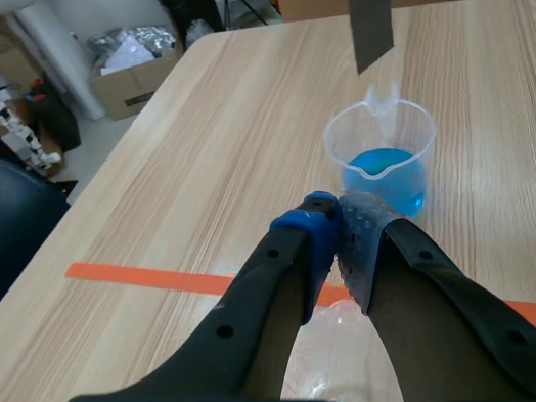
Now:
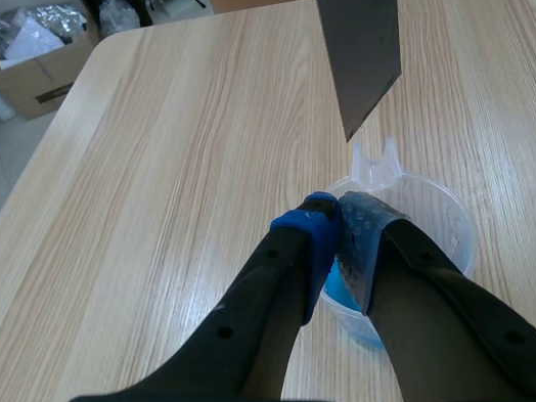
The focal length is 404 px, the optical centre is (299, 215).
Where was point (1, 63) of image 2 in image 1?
[102, 71]
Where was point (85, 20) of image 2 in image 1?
[174, 40]
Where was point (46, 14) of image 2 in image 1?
[143, 33]
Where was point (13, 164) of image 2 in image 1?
[98, 155]
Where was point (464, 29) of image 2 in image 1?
[478, 37]
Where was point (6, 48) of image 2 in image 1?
[107, 59]
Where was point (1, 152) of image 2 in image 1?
[90, 145]
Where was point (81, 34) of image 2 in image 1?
[169, 50]
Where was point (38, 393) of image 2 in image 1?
[136, 246]
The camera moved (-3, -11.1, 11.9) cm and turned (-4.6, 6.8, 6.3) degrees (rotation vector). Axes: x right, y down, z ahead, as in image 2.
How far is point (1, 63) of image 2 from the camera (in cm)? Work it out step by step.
Match in image 1: (102, 71)
Lens distortion: small
Without the rotation = (102, 71) rotated by (4.6, -6.8, -6.3) degrees = (12, 49)
Shift in y = 49 - 63 = -14 px
Pixels from centre = 49 - 215 = -166 px
Depth = (focal length * move down - pixels from centre * move ahead) / shift = (404 * (-11.1) - (-166) * 11.9) / (-14) = (-4484.4 - (-1975.4)) / (-14) = -2509 / (-14) = 179.2 cm
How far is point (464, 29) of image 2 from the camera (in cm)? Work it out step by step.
Match in image 1: (478, 37)
Lens distortion: small
Without the rotation = (478, 37) rotated by (4.6, -6.8, -6.3) degrees = (407, -11)
Shift in x = 407 - 464 = -57 px
Pixels from centre = 407 - 299 = 108 px
Depth = (focal length * move right - pixels from centre * move ahead) / shift = (404 * (-3) - 108 * 11.9) / (-57) = (-1212 - 1285.2) / (-57) = -2497.2 / (-57) = 43.8 cm
